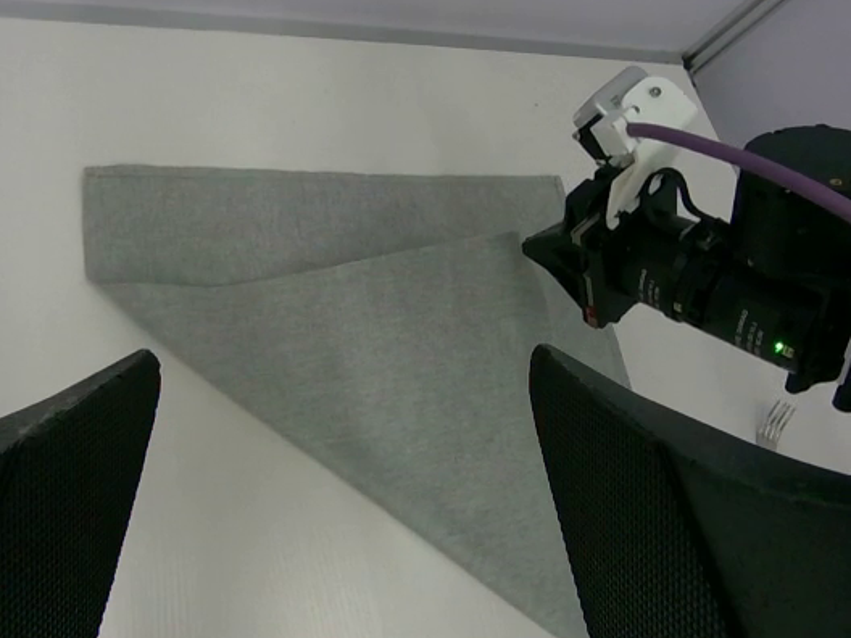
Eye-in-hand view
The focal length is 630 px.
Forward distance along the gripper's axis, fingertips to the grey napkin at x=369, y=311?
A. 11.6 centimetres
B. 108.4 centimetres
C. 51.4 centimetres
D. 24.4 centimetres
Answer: D
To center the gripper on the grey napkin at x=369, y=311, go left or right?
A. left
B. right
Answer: B
